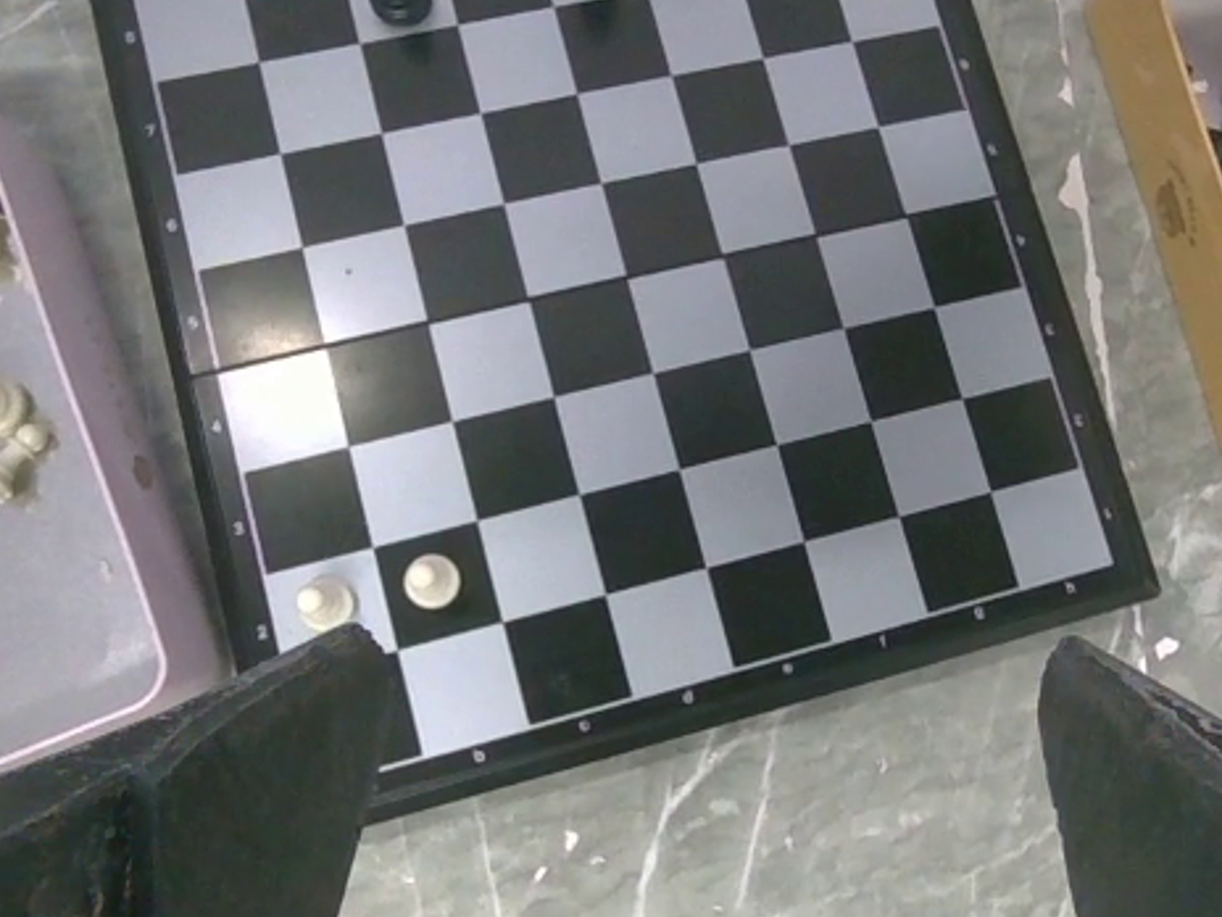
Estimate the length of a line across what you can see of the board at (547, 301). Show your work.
True size: about 27.9 cm
Endpoints: (186, 403), (1023, 169)
Apparent size = sqrt((1023 - 186)^2 + (403 - 169)^2) = 869 px
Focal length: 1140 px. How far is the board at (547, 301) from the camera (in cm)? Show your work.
Depth = focal length * true size / apparent size = 1140 * 27.9 / 869 = 36.6 cm
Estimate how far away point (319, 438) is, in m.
0.343
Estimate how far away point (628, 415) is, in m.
0.355
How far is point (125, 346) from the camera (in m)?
0.355
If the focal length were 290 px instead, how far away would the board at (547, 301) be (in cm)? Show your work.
Depth = focal length * true size / apparent size = 290 * 27.9 / 869 = 9.3 cm
